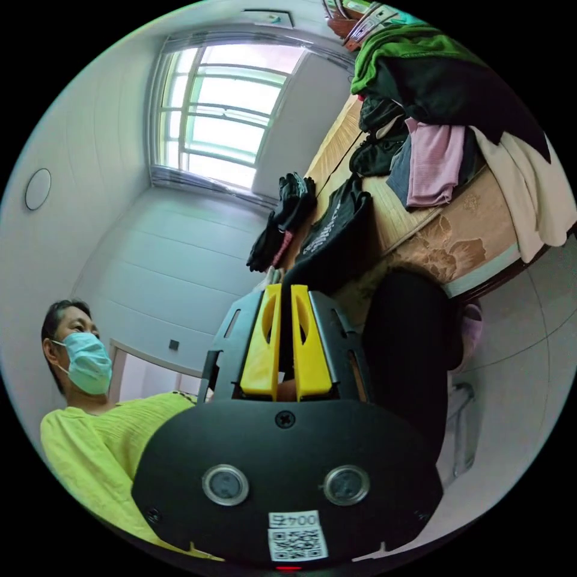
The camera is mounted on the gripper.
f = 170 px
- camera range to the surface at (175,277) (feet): 7
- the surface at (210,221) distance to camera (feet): 8
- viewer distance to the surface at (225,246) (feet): 8
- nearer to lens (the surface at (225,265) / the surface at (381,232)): surface at (381,232)
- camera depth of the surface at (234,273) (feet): 8
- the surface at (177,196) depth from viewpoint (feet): 8
